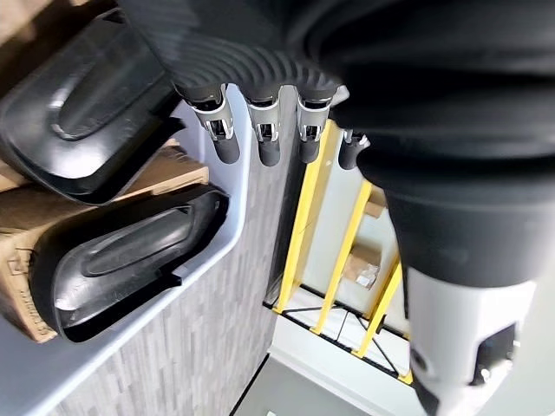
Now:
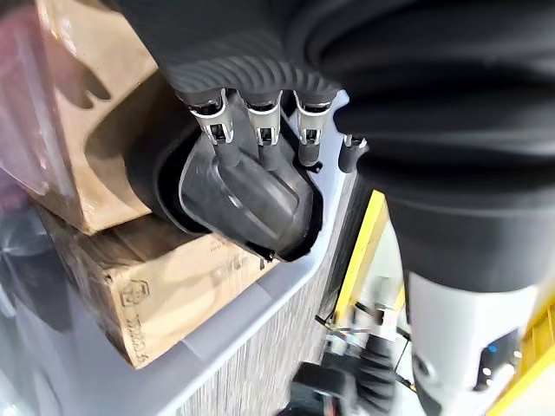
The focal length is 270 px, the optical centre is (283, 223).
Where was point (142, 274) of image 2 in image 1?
[27, 242]
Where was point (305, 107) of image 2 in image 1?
on the gripper
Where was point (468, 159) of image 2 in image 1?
on the gripper
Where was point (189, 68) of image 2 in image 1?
on the gripper
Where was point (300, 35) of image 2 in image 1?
on the gripper
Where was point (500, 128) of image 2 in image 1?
on the gripper
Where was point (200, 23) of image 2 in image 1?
on the gripper
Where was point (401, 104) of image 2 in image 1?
on the gripper
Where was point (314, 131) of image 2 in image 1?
on the gripper
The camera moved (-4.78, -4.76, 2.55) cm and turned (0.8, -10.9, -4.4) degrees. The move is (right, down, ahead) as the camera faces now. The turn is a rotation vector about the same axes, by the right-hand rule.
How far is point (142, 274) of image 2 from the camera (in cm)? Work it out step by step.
Match in image 1: (27, 242)
Lens distortion: small
With the camera's turn undone = (27, 242) rotated by (-0.8, 10.9, 4.4) degrees = (110, 228)
Parallax in y = 228 - 274 = -46 px
Pixels from centre = 228 - 223 = 5 px
Depth = (focal length · move down - pixels from centre · move ahead) / parallax = (270 · (-4.76) - 5 · 2.55) / (-46) = (-1285.2 - 12.75) / (-46) = -1297.95 / (-46) = 28.2 cm
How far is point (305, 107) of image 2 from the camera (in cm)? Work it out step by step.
Match in image 1: it moves with the camera, so can't triangulate
Depth ≈ 14.0 cm
